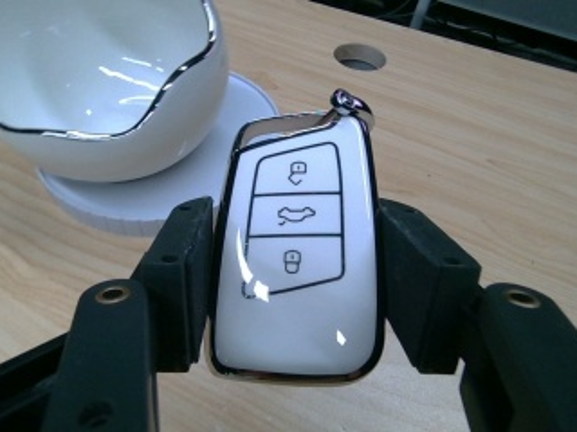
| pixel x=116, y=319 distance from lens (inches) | 2.4 |
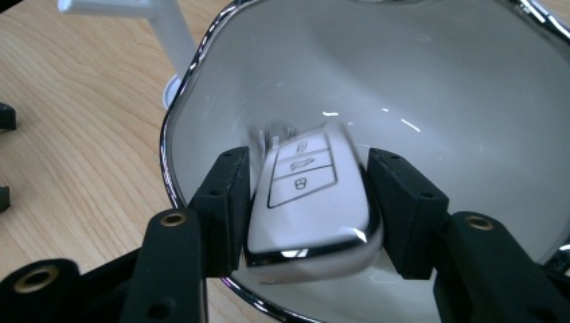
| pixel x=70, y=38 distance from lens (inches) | 11.7 |
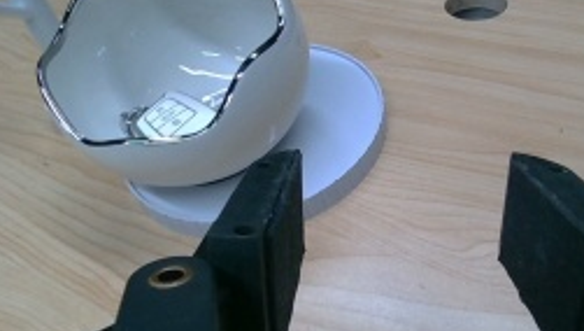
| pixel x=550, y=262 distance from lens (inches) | 3.1 |
